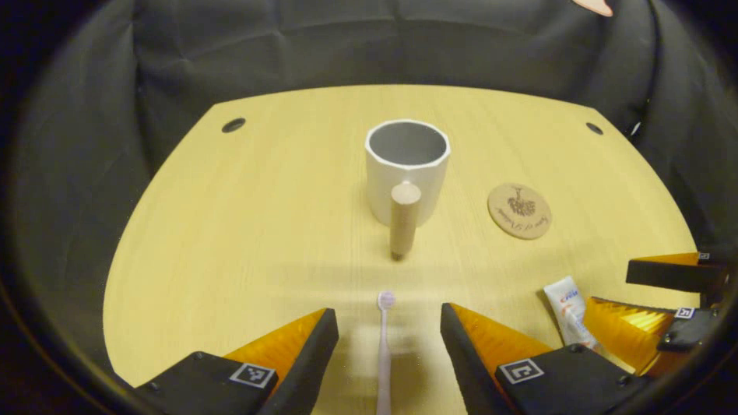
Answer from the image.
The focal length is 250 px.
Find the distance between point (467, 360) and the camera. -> About 8.0 cm.
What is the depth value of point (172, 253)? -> About 25.8 cm.
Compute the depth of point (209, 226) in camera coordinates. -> About 28.6 cm.
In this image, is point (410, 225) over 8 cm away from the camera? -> Yes.
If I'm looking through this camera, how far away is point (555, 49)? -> About 40.1 cm.
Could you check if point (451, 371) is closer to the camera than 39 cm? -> Yes.
